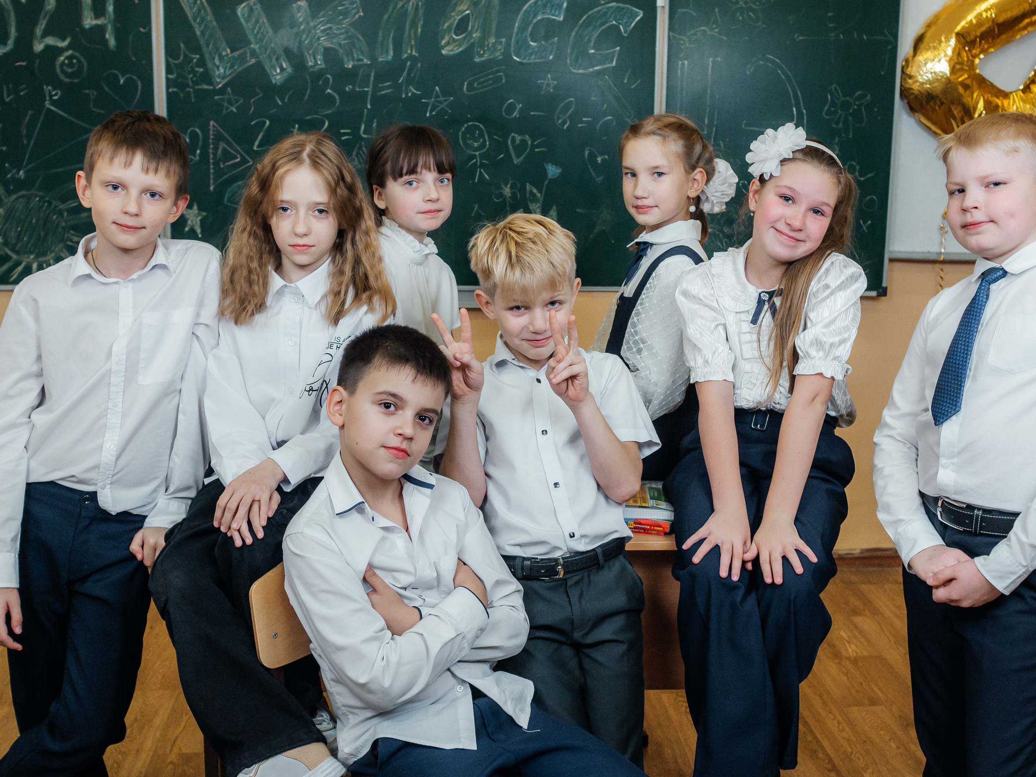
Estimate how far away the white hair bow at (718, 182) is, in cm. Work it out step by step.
Endpoints: (728, 162), (706, 213)
Actual size ≈ 10.8 cm
Size in the image = √((728 − 706)² + (213 − 162)²) = 56 px
Focal length ≈ 1200 px
Distance = focal length × actual size / size in the image = 1200 × 10.8 / 56 = 231.4 cm
